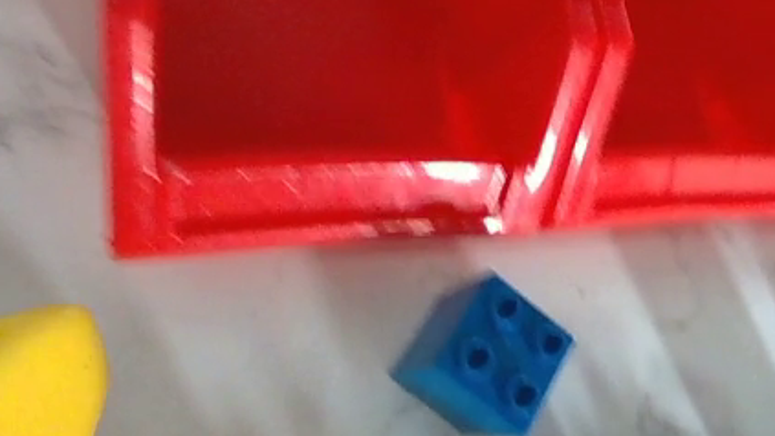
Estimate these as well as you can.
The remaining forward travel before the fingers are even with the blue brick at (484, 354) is 0.07 meters.
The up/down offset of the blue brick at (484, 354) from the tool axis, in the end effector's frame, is 0.07 meters down.
